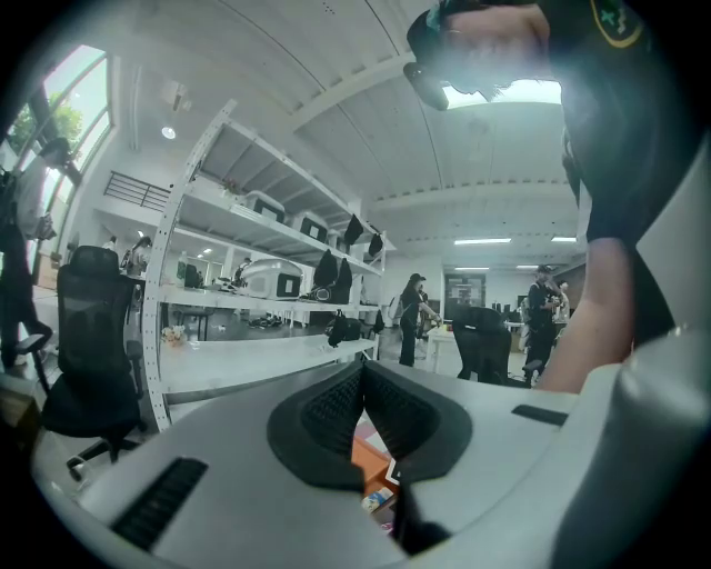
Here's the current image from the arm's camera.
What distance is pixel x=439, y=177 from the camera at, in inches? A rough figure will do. 81 inches from the camera.
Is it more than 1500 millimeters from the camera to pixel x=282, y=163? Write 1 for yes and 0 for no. 0
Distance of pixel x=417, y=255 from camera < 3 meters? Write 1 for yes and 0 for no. 0
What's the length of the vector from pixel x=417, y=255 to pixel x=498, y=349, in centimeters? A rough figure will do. Around 471 centimeters, point to point.
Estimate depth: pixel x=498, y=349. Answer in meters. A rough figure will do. 0.85 meters or so.
